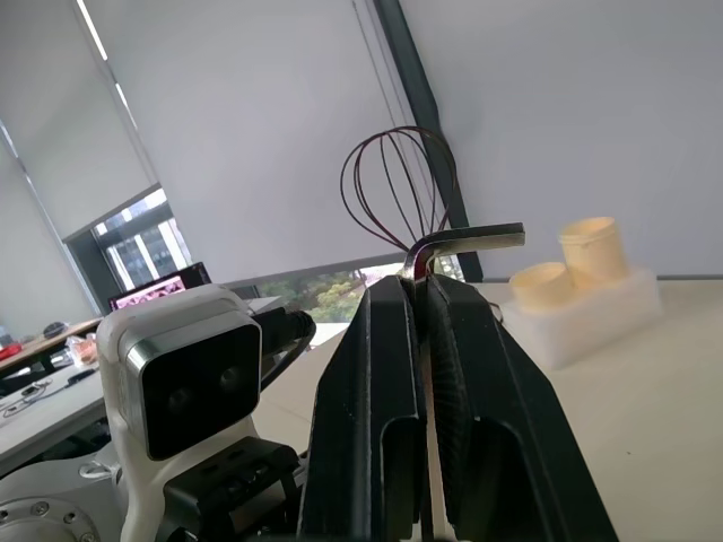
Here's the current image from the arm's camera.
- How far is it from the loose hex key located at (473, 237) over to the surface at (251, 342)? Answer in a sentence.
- The actual distance between the loose hex key located at (473, 237) and the surface at (251, 342) is close to 3.8 inches.
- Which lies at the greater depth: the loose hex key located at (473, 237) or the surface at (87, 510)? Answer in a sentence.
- Given the loose hex key located at (473, 237) and the surface at (87, 510), the farther one from the lens is the surface at (87, 510).
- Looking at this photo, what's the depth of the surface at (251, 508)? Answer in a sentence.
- In camera coordinates, the surface at (251, 508) has a depth of 6.2 inches.
